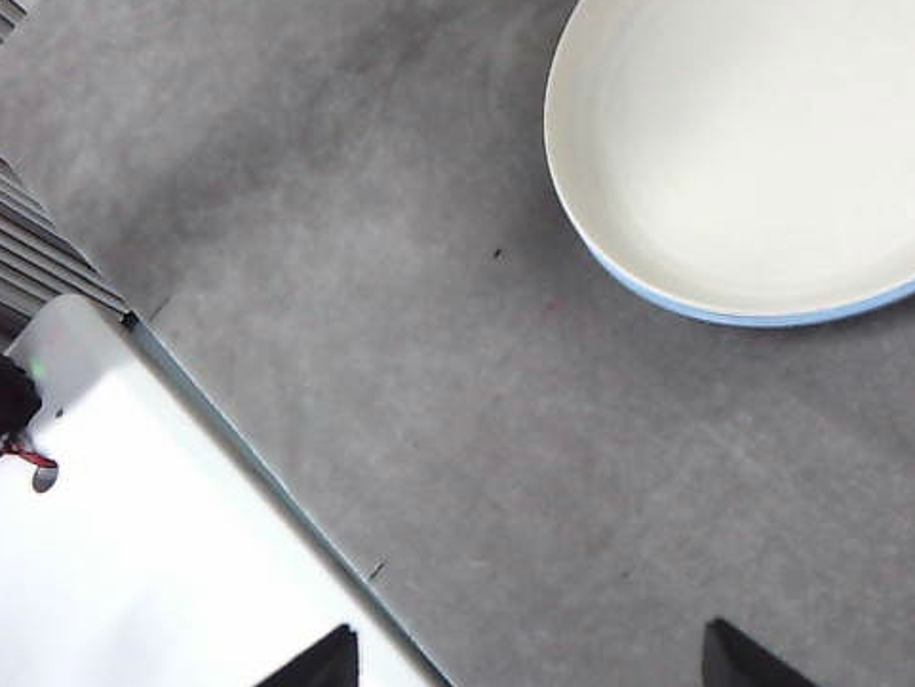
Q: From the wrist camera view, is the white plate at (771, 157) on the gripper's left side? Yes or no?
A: No
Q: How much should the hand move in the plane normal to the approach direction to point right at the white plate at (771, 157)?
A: 10.0 cm right / 5.4 cm up
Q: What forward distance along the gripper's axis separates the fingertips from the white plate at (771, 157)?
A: 26.9 cm
